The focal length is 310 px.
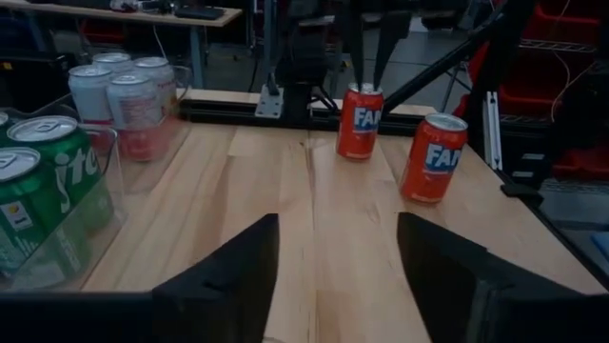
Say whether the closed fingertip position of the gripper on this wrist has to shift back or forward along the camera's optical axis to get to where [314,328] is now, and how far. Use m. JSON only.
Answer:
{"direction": "forward", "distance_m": 0.177}

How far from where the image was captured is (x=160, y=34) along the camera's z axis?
2583 millimetres

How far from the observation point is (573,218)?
6.099ft

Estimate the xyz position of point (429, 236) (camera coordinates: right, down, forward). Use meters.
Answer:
(0.033, 0.017, 0.084)

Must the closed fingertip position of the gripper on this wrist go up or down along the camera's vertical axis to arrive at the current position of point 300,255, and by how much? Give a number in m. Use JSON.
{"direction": "down", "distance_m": 0.075}

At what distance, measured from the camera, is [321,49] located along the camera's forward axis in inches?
21.46

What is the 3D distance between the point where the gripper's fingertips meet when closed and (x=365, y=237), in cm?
29.6

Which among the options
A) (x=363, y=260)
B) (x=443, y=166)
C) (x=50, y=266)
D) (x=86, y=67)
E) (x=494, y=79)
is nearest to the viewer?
(x=50, y=266)

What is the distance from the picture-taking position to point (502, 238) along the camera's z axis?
41.1cm

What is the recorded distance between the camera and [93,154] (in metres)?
0.331

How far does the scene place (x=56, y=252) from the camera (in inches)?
10.86

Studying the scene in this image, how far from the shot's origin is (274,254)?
95 millimetres

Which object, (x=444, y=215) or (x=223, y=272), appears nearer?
(x=223, y=272)

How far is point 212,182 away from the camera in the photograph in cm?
46.0

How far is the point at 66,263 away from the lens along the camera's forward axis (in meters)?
0.287

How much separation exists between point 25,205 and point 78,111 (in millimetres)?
259

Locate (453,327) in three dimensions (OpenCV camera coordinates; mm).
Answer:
(35, 36, 72)

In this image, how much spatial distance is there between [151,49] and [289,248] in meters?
2.934

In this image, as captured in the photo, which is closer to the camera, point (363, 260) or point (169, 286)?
point (169, 286)

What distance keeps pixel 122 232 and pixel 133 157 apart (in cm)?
14.1

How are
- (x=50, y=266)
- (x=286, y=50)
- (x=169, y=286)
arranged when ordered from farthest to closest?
(x=286, y=50)
(x=50, y=266)
(x=169, y=286)

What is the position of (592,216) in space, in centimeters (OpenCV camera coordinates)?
(172.5, 25.3, 184.3)

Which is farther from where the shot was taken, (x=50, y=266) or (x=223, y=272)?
(x=50, y=266)

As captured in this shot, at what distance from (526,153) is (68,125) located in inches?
32.30

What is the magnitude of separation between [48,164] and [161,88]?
0.240 m

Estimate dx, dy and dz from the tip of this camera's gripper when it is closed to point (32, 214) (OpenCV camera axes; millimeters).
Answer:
(-236, 14, 142)

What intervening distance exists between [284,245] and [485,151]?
46.1 cm
